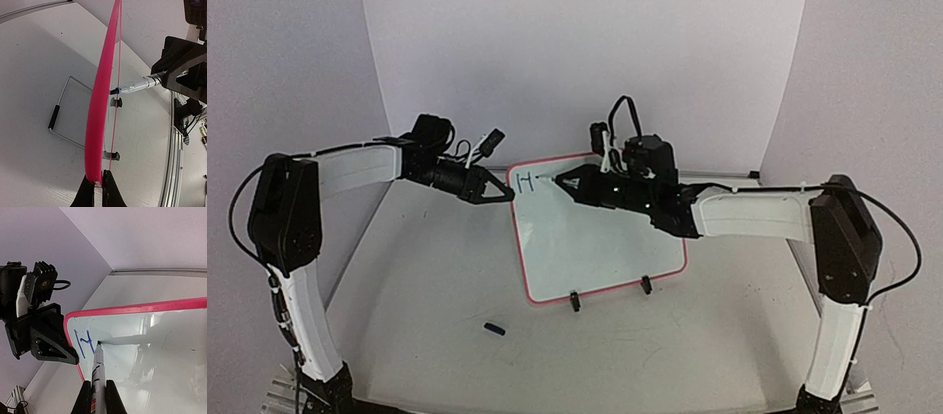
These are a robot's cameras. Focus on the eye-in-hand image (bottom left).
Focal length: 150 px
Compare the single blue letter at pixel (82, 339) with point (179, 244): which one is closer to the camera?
single blue letter at pixel (82, 339)
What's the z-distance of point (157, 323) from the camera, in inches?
4.1
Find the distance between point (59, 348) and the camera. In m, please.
0.188
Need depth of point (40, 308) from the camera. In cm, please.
22.9
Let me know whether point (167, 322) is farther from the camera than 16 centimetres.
no
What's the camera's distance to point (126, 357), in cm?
13.9
